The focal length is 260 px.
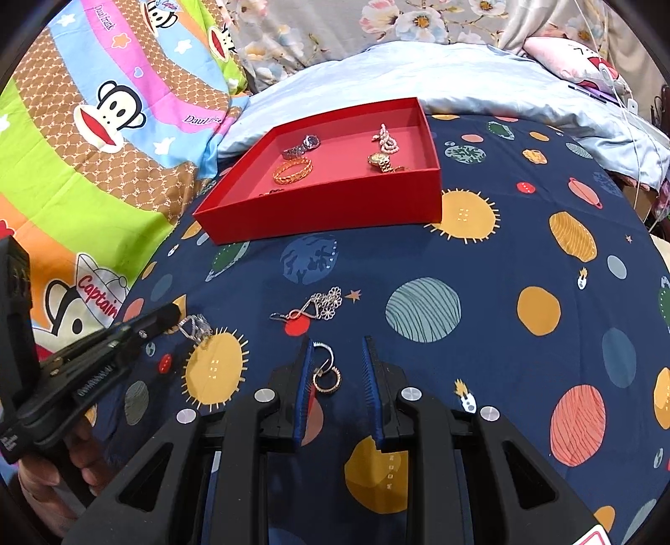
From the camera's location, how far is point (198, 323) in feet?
0.642

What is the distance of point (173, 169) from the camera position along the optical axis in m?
0.427

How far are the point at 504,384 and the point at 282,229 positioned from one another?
217mm

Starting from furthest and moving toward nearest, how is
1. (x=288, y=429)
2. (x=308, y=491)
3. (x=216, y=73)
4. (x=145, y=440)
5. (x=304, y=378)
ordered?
(x=216, y=73) → (x=145, y=440) → (x=308, y=491) → (x=304, y=378) → (x=288, y=429)

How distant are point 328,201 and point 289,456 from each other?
183 millimetres

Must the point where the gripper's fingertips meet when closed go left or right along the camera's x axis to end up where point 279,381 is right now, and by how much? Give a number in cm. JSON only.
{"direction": "left", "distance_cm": 2.2}

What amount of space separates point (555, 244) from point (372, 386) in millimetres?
185

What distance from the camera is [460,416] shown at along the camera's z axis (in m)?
0.071

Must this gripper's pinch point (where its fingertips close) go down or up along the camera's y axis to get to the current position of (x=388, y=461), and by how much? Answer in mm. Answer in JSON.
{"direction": "down", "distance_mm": 58}

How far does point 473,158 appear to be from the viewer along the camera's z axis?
242 millimetres

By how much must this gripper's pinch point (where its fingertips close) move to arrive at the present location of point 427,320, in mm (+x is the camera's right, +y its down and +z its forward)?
(56, -12, 25)

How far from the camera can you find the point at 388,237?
204 mm

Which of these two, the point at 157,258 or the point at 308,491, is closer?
the point at 308,491

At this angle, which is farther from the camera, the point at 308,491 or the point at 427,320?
the point at 427,320

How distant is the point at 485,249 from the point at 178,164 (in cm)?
55.0

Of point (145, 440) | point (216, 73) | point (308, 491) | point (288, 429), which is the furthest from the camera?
point (216, 73)

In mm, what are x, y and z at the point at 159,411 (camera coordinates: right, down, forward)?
(-152, 111, 165)

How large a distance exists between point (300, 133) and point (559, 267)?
0.399 metres

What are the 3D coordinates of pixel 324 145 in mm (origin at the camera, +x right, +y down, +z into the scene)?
(-19, -213, 365)

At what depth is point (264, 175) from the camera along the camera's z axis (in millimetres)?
357

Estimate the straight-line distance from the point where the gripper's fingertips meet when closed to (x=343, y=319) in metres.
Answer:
0.047

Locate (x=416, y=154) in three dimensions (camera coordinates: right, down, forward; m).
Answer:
(0.096, -0.154, 0.275)

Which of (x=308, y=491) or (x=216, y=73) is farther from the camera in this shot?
(x=216, y=73)

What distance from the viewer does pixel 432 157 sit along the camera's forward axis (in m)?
0.196

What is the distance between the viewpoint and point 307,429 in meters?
0.134

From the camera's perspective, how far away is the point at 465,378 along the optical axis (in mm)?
125

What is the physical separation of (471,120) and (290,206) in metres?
0.325
